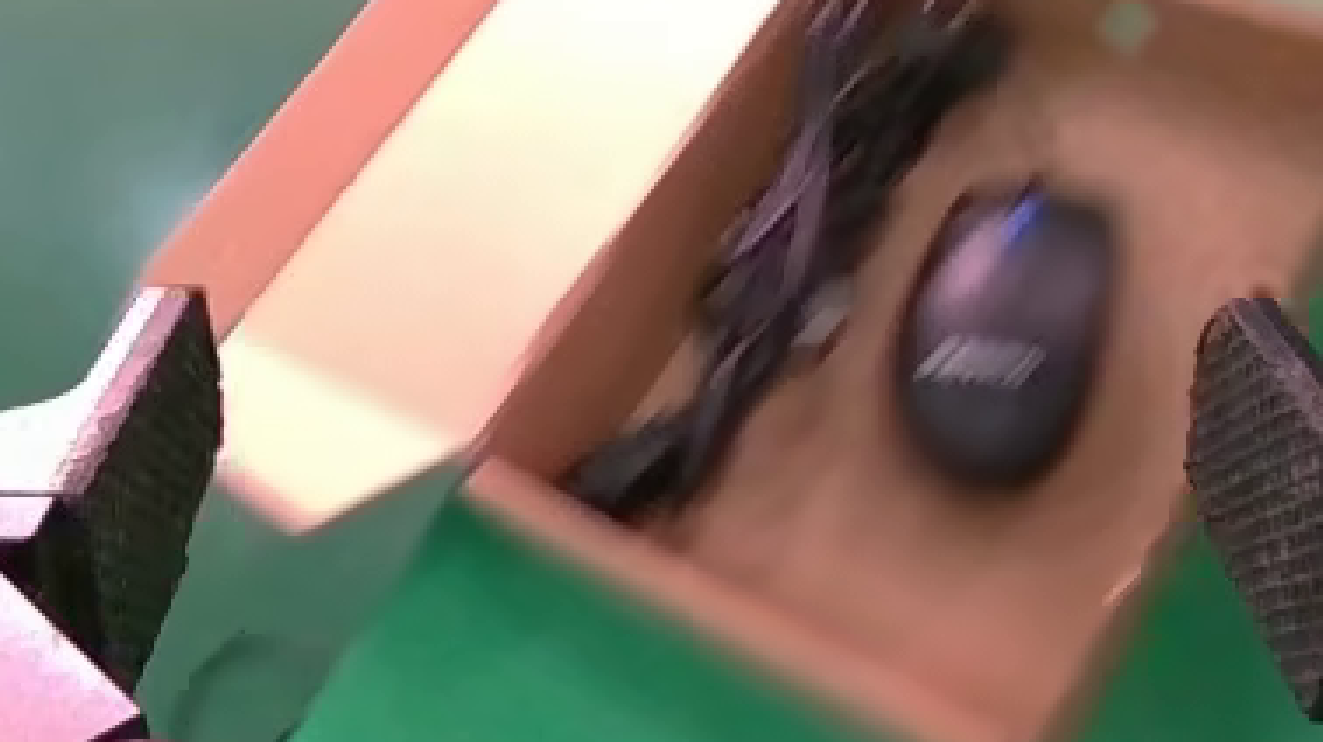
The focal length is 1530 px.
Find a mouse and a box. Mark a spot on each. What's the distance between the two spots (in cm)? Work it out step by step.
Mouse: at (1006, 313), depth ≈ 42.7 cm
Box: at (449, 243), depth ≈ 54.6 cm
Gap in the image plane ≈ 17.0 cm
Depth gap = 54.6 - 42.7 = 11.9 cm
Straight-line distance = √(gap in the image plane² + depth gap²) = √(17.0² + 11.9²) = 20.8 cm
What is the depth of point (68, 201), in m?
1.874
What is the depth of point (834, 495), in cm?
46.0
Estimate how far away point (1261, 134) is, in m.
0.469
